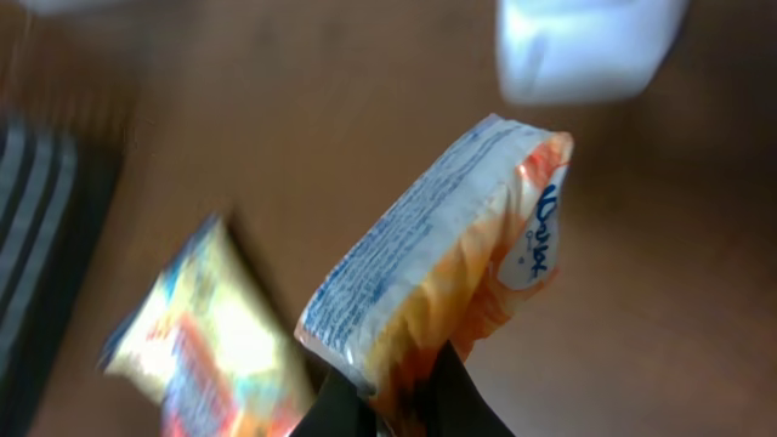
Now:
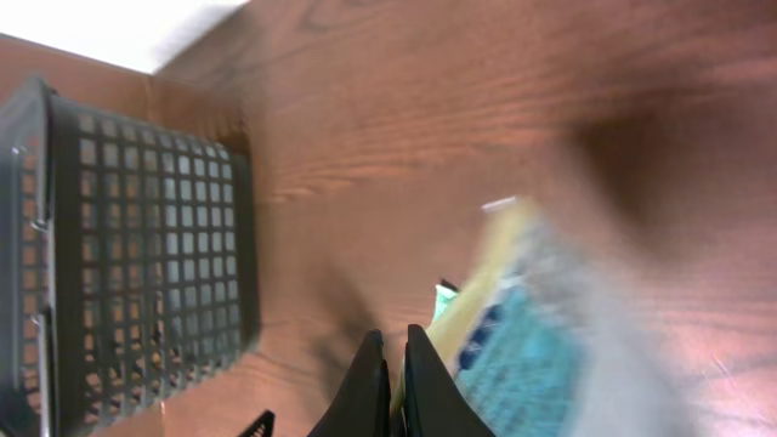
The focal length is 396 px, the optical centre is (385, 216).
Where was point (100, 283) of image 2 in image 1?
out of view
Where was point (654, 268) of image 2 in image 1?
out of view
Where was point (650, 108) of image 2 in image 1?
[708, 417]
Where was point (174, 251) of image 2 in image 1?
out of view
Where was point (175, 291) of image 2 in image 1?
out of view
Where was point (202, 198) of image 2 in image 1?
out of view
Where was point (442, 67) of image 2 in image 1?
hidden
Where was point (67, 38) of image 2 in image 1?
out of view
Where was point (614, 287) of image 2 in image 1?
out of view
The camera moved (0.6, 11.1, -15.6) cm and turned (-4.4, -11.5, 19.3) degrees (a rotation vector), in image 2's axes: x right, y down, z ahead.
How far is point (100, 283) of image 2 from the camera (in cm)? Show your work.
Match in image 1: out of view, so can't triangulate
Estimated depth ≈ 43.0 cm
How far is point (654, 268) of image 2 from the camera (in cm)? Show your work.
Match in image 1: out of view, so can't triangulate
Estimated depth ≈ 31.8 cm
